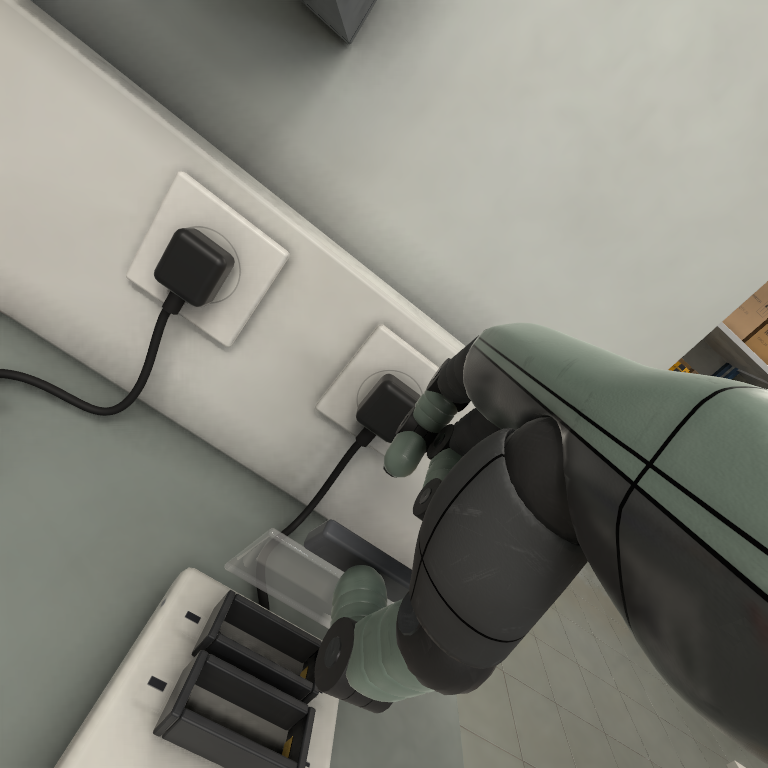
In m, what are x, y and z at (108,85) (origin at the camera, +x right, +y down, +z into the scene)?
(-0.168, -0.182, 0.251)

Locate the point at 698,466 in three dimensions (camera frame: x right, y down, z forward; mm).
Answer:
(47, 12, 62)

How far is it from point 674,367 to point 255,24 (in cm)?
326.9

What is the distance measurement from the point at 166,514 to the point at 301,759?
6.37 inches

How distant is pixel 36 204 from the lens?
27.8 centimetres

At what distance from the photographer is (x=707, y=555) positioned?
55 mm

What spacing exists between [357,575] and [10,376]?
26.7cm

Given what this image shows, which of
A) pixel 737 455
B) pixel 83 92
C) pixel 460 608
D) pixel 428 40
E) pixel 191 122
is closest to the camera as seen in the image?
pixel 737 455

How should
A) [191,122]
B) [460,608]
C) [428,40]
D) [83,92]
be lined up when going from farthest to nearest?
[191,122] → [428,40] → [83,92] → [460,608]

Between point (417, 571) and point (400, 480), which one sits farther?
point (400, 480)

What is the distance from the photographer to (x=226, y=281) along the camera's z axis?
0.282 meters

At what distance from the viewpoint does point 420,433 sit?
210mm

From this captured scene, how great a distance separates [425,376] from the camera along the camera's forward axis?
30.1 centimetres

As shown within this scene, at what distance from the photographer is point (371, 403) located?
28.5 centimetres

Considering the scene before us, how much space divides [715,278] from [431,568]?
36.9 centimetres

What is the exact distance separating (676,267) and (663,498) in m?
0.347

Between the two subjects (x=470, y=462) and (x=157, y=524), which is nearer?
(x=470, y=462)

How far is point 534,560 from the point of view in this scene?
0.086 metres

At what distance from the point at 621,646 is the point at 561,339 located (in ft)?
10.719

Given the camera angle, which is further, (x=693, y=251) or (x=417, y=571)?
(x=693, y=251)

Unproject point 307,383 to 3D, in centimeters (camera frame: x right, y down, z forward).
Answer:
(-5.9, 0.0, 31.7)

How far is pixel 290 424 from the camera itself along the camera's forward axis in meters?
0.331

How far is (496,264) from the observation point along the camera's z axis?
13.20 inches
